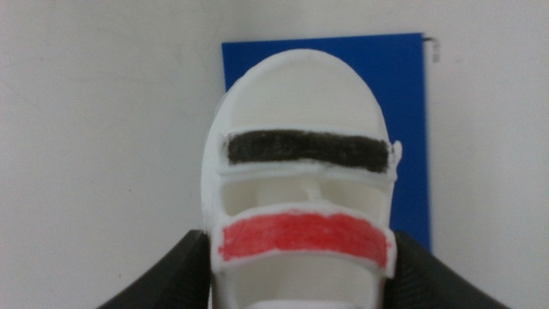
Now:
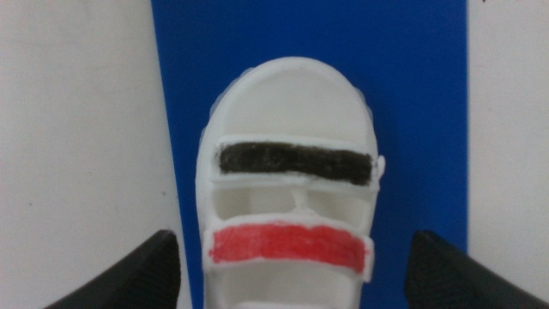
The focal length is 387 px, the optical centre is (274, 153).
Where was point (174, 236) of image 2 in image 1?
on the gripper
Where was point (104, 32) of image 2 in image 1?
[187, 73]
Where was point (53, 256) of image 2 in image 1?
[139, 234]
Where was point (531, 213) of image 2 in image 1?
[484, 210]
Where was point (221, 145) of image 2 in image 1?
moved
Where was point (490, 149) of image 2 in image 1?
[455, 164]
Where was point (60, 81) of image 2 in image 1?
[153, 107]
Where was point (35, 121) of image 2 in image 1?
[133, 134]
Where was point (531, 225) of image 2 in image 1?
[484, 219]
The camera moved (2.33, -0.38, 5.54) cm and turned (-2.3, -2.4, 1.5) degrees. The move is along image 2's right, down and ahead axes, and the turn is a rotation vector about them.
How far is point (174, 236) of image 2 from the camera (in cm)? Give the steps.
Match in image 1: it moves with the camera, so can't triangulate
Depth ≈ 11.0 cm
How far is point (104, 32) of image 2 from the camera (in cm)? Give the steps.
Match in image 1: (187, 73)
Lens distortion: small
Corrected for the turn = (187, 73) rotated by (2.3, 2.4, -1.5) degrees = (201, 60)
Disparity in x = 201 − 104 = 97 px
Pixels from centre = 201 − 274 = -73 px
Depth = (focal length × move right − pixels from centre × move ahead) / disparity = (387 × 2.33 − (-73) × 5.54) / 97 = (901.71 − (-404.42)) / 97 = 1306.13 / 97 = 13.5 cm
